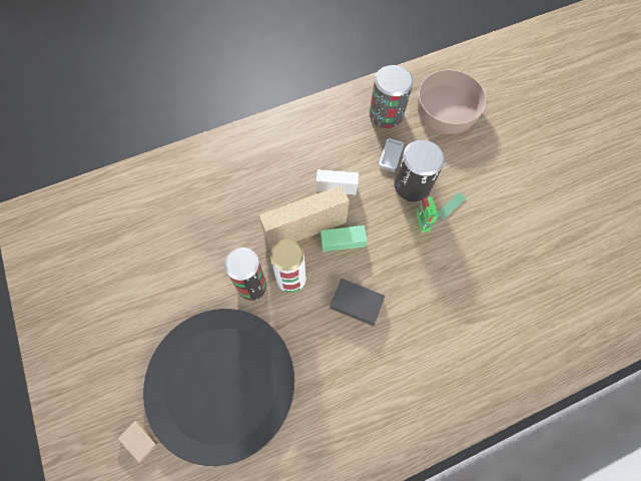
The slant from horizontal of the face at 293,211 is 0°.
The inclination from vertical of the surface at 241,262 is 90°.
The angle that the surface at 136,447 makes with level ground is 0°.
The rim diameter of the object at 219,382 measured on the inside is 0.244 m.
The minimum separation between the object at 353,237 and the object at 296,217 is 0.007 m.
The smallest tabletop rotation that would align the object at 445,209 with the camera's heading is 46°.
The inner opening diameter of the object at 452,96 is 0.135 m.
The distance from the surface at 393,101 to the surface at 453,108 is 0.174 m.
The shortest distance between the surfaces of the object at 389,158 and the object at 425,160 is 0.010 m.
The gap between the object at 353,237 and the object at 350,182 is 0.079 m.
